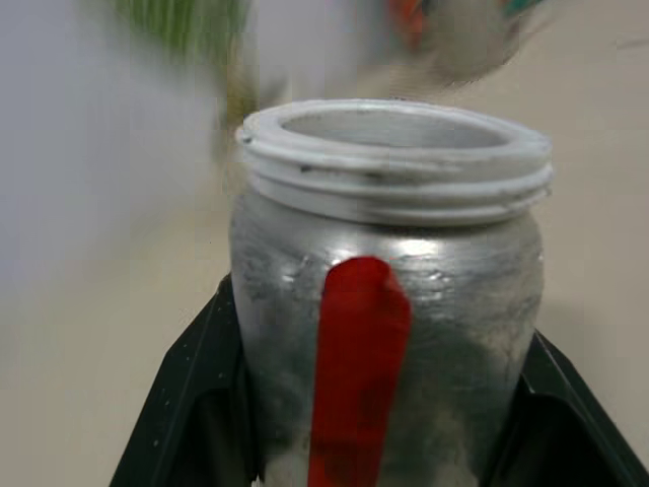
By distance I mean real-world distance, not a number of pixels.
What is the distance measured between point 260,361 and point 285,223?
0.021m

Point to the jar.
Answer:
(390, 294)

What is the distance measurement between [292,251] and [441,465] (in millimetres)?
40

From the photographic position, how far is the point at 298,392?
58 mm

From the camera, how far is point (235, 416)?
0.060 m

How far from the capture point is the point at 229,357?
62 mm

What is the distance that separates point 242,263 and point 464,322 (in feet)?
0.110

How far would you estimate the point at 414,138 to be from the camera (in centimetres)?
8.5

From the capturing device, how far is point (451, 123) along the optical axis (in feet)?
0.274

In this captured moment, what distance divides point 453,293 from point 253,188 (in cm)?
3.5

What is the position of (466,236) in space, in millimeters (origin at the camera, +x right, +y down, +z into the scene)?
(21, -1, 57)

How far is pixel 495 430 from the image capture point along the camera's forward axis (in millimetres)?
62

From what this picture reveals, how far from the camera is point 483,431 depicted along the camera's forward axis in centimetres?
6.0

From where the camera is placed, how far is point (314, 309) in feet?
0.181

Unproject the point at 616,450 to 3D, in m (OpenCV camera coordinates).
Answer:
(0.041, 0.029, 0.055)
